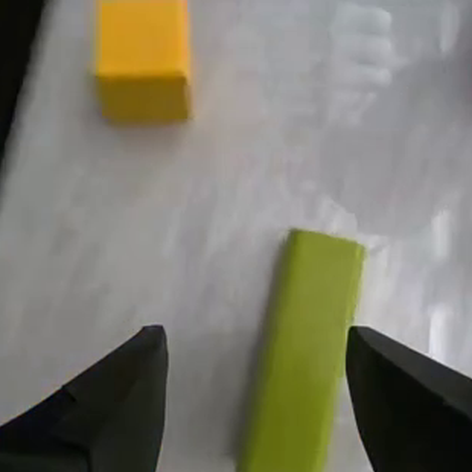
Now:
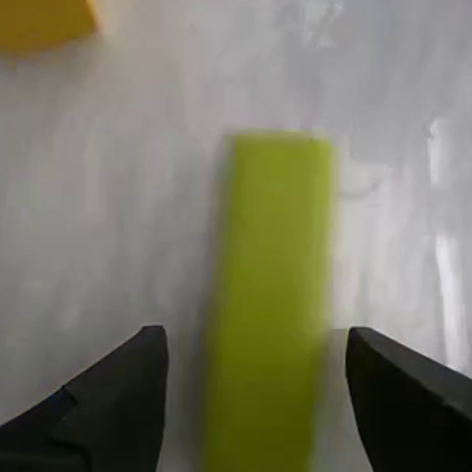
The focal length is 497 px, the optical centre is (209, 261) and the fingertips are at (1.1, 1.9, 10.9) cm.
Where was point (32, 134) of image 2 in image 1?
[132, 188]
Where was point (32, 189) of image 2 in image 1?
[127, 228]
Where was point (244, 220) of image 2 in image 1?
[293, 286]
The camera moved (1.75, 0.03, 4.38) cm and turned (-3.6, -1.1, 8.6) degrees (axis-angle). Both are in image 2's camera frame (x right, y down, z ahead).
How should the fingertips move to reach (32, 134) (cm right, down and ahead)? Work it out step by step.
Match in image 1: (132, 188)
Lens distortion: small
With the camera's turn undone = (132, 188) rotated by (3.6, 1.1, -8.6) degrees = (128, 168)
Parallax in x = 128 - 32 = 96 px
Pixels from centre = 128 - 209 = -81 px
Depth = (focal length * move right - pixels from centre * move ahead) / parallax = (497 * 1.75 - (-81) * 4.38) / 96 = (869.75 - (-354.78)) / 96 = 1224.53 / 96 = 12.8 cm
Right of the camera = (x - centre x) * depth / focal length = (32 - 209) * 12.8 / 497 = -4.6 cm
Down from the camera = (y - centre y) * depth / focal length = (134 - 261) * 12.8 / 497 = -3.3 cm
Offset = (right, down, depth) - fingertips = (-4.6, -3.3, 12.8) - (1.1, 1.9, 10.9) = (-5.7, -5.2, 1.9) cm
Between the fingers? no
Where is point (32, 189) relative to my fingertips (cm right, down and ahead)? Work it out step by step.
Match in image 1: (127, 228)
Lens distortion: small
With the camera's turn undone = (127, 228) rotated by (3.6, 1.1, -8.6) degrees = (130, 209)
Parallax in x = 130 - 32 = 98 px
Pixels from centre = 130 - 209 = -79 px
Depth = (focal length * move right - pixels from centre * move ahead) / parallax = (497 * 1.75 - (-79) * 4.38) / 98 = (869.75 - (-346.02)) / 98 = 1215.77 / 98 = 12.4 cm
Right of the camera = (x - centre x) * depth / focal length = (32 - 209) * 12.4 / 497 = -4.4 cm
Down from the camera = (y - centre y) * depth / focal length = (189 - 261) * 12.4 / 497 = -1.8 cm
Offset = (right, down, depth) - fingertips = (-4.4, -1.8, 12.4) - (1.1, 1.9, 10.9) = (-5.5, -3.7, 1.5) cm
Between the fingers? no
